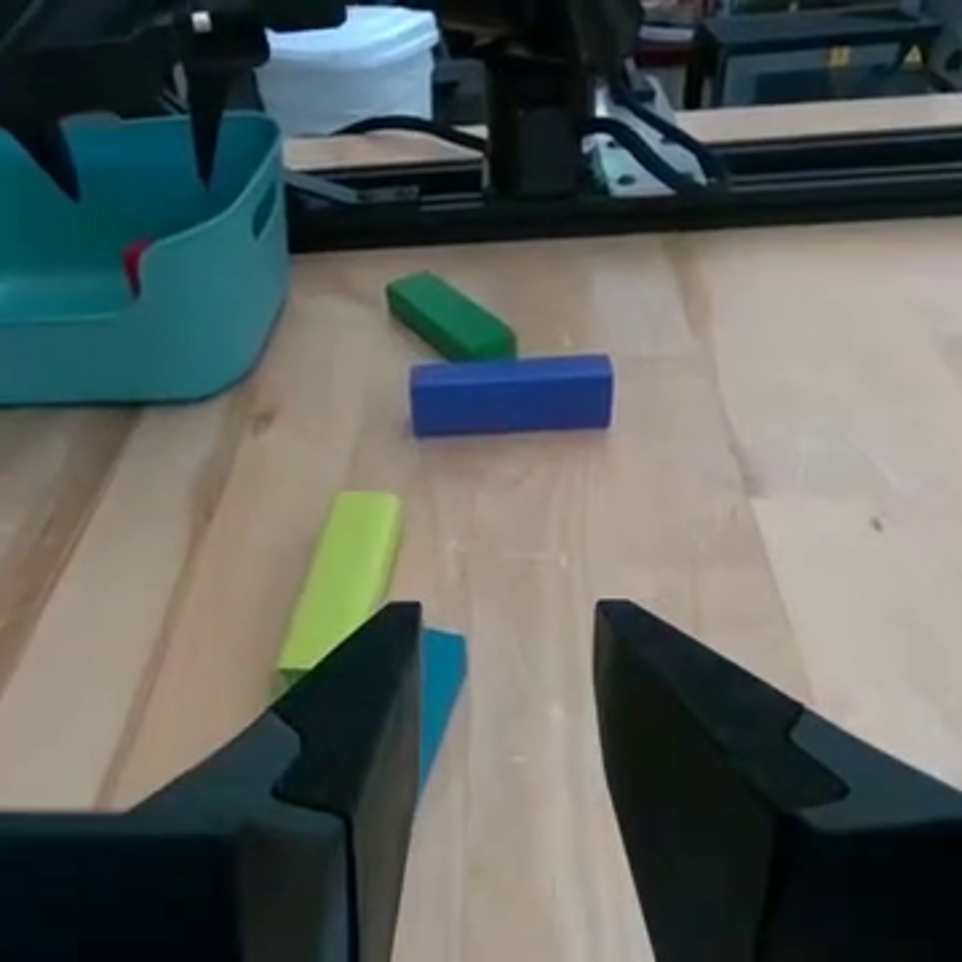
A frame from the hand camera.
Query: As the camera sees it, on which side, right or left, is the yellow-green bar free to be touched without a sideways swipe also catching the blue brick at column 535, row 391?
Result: left
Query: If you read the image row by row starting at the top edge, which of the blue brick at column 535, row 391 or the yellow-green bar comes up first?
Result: the blue brick
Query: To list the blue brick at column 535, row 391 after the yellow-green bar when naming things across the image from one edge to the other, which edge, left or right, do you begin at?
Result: left
